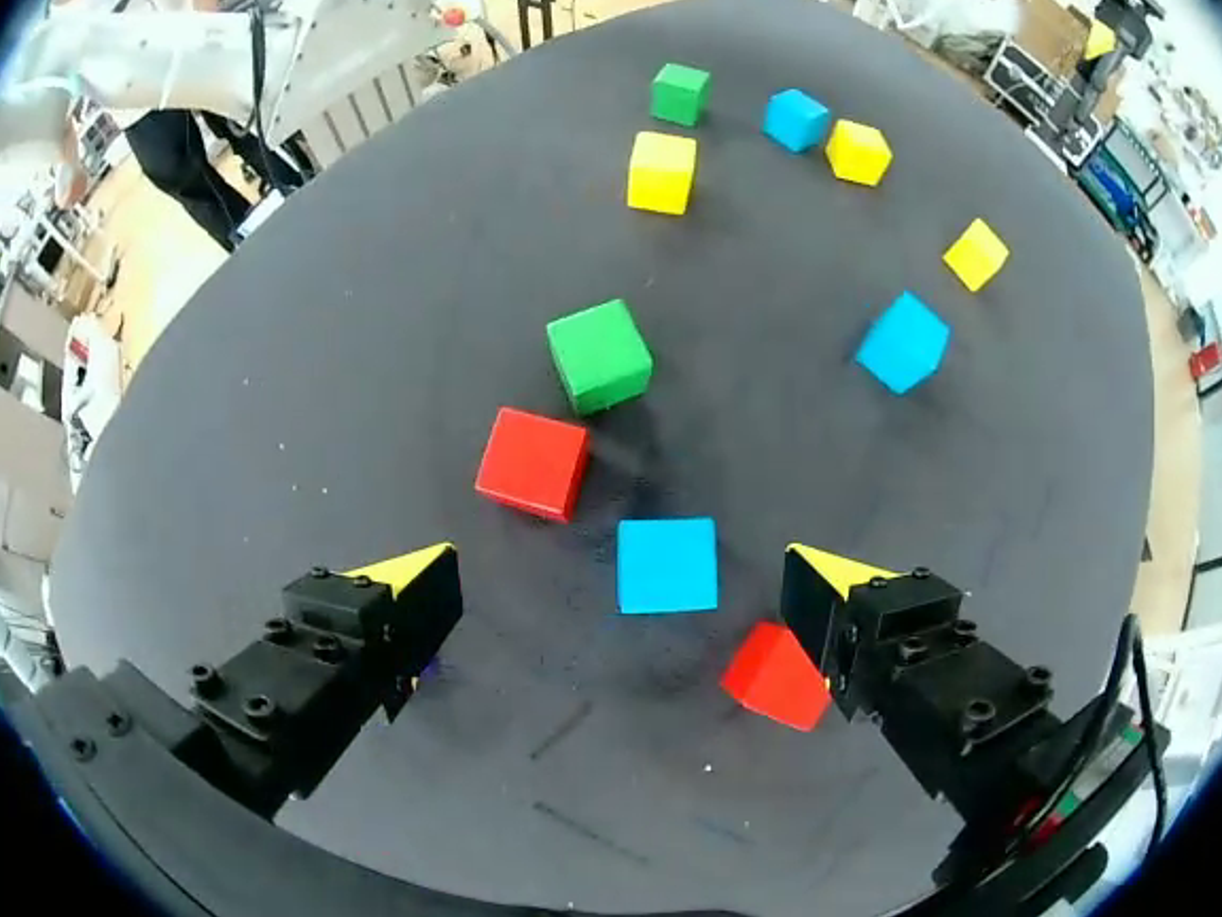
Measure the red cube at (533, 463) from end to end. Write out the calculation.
Actual size ~ 3.1 cm
Edge pixels: (520, 508), (547, 418)
Size in the image = sqrt((547 - 520)**2 + (508 - 418)**2) = 94 px
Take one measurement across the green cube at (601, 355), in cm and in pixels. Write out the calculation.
Actual size ~ 3.1 cm
Edge pixels: (558, 373), (641, 340)
Size in the image = sqrt((641 - 558)**2 + (373 - 340)**2) = 89 px
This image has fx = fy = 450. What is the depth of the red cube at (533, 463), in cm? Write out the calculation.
Depth = focal length * actual size / size in the image = 450 * 3.1 / 94 = 14.8 cm
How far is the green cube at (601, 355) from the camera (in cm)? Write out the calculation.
Depth = focal length * actual size / size in the image = 450 * 3.1 / 89 = 15.7 cm
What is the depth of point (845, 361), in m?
0.197
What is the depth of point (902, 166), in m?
0.263
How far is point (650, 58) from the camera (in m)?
0.287
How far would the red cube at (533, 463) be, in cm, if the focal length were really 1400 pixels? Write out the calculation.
Depth = focal length * actual size / size in the image = 1400 * 3.1 / 94 = 46.2 cm
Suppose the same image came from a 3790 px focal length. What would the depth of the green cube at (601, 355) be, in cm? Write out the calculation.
Depth = focal length * actual size / size in the image = 3790 * 3.1 / 89 = 132.0 cm
